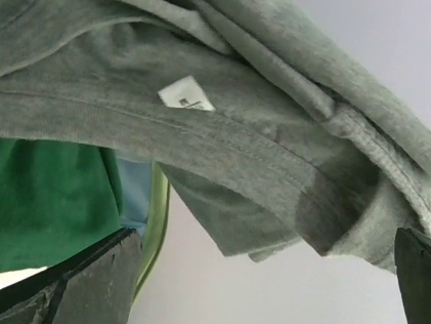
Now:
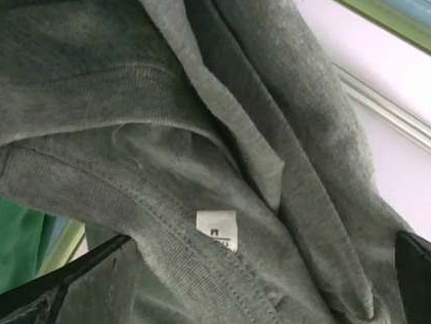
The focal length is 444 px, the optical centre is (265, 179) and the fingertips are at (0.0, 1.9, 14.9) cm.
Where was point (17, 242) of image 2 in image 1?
[82, 182]
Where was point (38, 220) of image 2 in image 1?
[96, 160]
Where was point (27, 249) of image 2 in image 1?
[97, 187]
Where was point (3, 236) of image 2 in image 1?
[58, 177]
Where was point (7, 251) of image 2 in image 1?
[71, 190]
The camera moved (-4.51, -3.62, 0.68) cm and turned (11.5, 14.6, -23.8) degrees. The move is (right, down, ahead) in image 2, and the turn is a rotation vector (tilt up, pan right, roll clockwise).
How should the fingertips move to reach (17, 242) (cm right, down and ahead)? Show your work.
In image 1: (82, 182)
Lens distortion: small
Corrected for the turn = (82, 182) rotated by (-11.5, -14.6, 23.8) degrees = (-70, 165)
Shift in x = -70 − 17 = -87 px
Pixels from centre = -70 − 265 = -335 px
Depth = (focal length × move right − pixels from centre × move ahead) / shift = (444 × (-4.51) − (-335) × 0.68) / (-87) = (-2002.44 − (-227.8)) / (-87) = -1774.64 / (-87) = 20.4 cm
Right of the camera = (x − centre x) × depth / focal length = (17 − 265) × 20.4 / 444 = -11.4 cm
Down from the camera = (y − centre y) × depth / focal length = (242 − 179) × 20.4 / 444 = 2.9 cm
Offset = (right, down, depth) − fingertips = (-11.4, 2.9, 20.4) − (0.0, 1.9, 14.9) = (-11.4, 1.0, 5.5) cm
If I closed now, would that point be between the fingertips? no
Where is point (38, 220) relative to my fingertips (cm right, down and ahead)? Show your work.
In image 1: (96, 160)
Lens distortion: small
Corrected for the turn = (96, 160) rotated by (-11.5, -14.6, 23.8) degrees = (-39, 149)
Shift in x = -39 − 38 = -77 px
Pixels from centre = -39 − 265 = -304 px
Depth = (focal length × move right − pixels from centre × move ahead) / shift = (444 × (-4.51) − (-304) × 0.68) / (-77) = (-2002.44 − (-206.72)) / (-77) = -1795.72 / (-77) = 23.3 cm
Right of the camera ≈ -12.1 cm
Down from the camera ≈ 2.2 cm
Offset = (right, down, depth) − fingertips = (-12.1, 2.2, 23.3) − (0.0, 1.9, 14.9) = (-12.1, 0.3, 8.4) cm
If I closed now, would that point be between the fingertips? no
